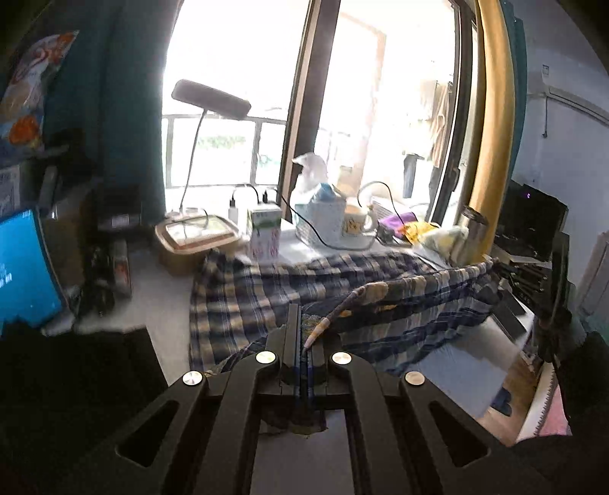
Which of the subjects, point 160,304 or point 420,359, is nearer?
point 420,359

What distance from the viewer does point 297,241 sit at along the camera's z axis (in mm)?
591

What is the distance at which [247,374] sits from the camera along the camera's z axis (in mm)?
71

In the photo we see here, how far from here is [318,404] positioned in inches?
2.70

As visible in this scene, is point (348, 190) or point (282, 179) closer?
point (282, 179)

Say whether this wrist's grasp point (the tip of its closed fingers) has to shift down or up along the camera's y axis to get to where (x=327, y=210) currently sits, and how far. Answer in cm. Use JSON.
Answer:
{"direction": "up", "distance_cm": 13.1}

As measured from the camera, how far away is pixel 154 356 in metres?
0.22

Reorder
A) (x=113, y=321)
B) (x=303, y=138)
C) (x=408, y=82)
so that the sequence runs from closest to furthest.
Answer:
(x=113, y=321) → (x=303, y=138) → (x=408, y=82)

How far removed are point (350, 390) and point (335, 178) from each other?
2399mm

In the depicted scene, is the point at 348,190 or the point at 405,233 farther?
the point at 348,190

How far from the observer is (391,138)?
2006 mm

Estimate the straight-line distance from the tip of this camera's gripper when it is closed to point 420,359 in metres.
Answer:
0.24

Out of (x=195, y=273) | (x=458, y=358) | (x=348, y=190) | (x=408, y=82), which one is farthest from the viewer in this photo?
(x=348, y=190)

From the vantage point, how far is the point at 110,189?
1.078 ft

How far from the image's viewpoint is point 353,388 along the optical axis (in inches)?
2.52

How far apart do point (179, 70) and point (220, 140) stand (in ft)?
2.48

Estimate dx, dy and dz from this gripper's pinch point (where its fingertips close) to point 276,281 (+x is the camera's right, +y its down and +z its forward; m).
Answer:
(-0.046, 0.017, 0.264)

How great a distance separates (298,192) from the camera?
0.57m

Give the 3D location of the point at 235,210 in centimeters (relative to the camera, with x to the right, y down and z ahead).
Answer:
(-15.4, -9.3, 51.3)

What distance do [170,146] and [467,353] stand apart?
2.12 metres

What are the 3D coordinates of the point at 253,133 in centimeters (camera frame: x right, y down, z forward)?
(-43.9, -104.9, 185.3)

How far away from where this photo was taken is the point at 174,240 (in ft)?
1.20

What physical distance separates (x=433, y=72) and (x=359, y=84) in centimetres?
82.0

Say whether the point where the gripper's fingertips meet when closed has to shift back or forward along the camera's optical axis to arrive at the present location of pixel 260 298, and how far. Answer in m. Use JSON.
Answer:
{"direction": "forward", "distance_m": 0.228}

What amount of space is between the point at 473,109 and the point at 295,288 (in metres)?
1.05

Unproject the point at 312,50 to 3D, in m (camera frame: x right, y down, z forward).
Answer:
(0.025, -0.538, 0.454)

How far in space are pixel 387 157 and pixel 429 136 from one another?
26.18 inches
